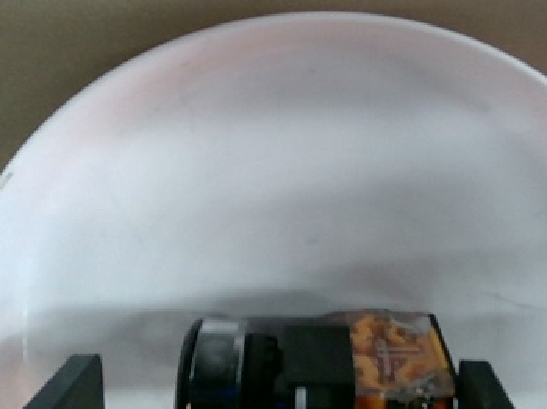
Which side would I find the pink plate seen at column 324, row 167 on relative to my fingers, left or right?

right

